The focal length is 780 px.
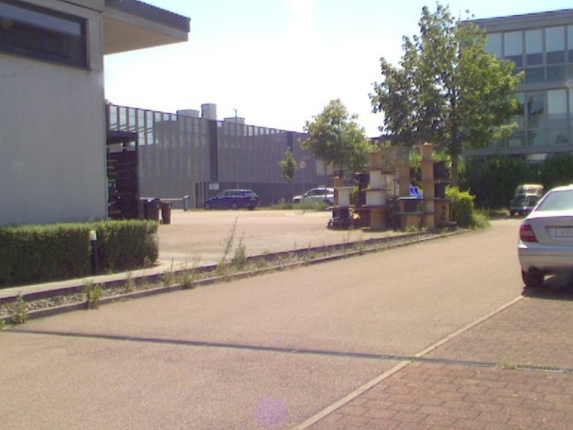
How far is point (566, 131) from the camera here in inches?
1817

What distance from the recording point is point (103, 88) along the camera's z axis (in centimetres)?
1515

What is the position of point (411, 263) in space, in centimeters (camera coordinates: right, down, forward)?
(262, 98, 1650)

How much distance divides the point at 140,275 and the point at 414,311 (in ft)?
16.7

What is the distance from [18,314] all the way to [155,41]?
9.20 metres

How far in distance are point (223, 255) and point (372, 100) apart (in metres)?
25.3

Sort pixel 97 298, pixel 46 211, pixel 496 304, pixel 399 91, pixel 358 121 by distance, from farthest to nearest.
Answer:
pixel 358 121, pixel 399 91, pixel 46 211, pixel 97 298, pixel 496 304

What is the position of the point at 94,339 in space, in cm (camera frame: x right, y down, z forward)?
(-204, 127, 830)

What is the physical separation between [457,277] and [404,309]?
12.2ft

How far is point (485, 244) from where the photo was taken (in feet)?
71.0

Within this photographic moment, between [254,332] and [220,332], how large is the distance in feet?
1.19

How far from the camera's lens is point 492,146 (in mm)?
47674

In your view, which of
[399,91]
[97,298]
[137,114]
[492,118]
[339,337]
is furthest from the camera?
[137,114]

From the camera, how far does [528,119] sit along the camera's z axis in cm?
4692

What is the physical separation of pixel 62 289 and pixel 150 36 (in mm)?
7742

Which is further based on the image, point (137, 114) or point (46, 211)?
point (137, 114)

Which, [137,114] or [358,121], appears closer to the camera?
[358,121]

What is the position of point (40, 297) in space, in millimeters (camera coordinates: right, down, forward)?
(-3371, 1083, 10725)

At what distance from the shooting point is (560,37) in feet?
152

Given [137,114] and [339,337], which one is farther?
[137,114]

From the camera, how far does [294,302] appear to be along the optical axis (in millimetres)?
10750

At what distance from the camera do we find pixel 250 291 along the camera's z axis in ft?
40.9

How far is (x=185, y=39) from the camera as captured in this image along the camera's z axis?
17.7m
